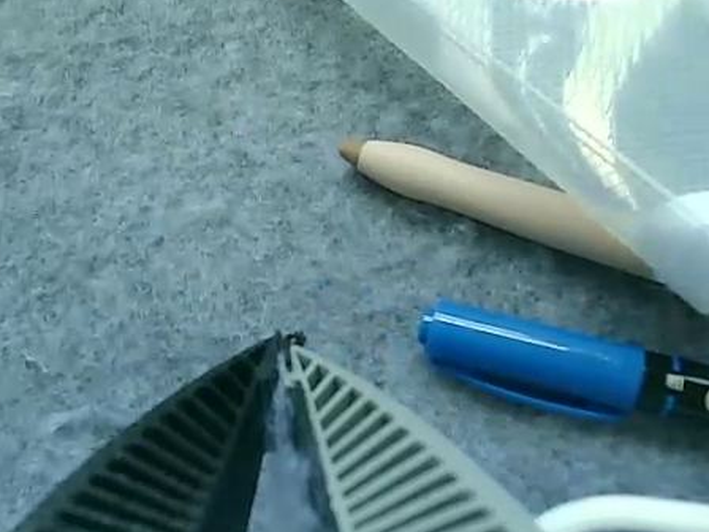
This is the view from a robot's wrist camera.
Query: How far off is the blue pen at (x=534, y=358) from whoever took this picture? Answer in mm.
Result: 144 mm
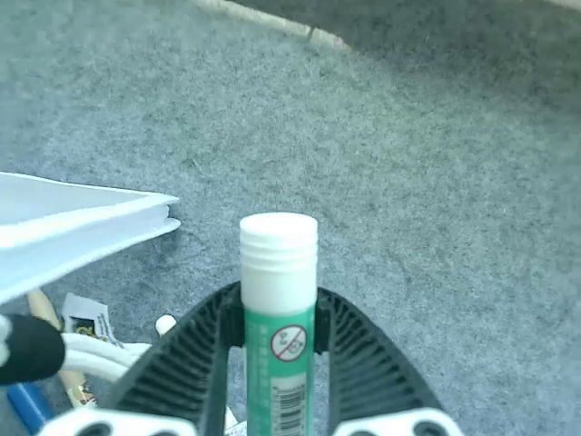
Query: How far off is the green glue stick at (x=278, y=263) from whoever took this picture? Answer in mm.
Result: 111 mm
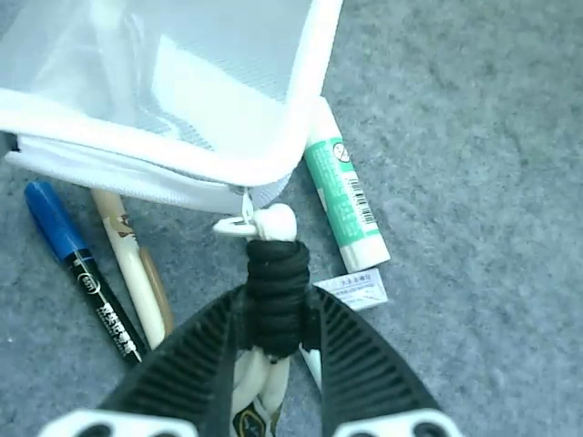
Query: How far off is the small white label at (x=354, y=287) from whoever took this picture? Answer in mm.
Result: 174 mm
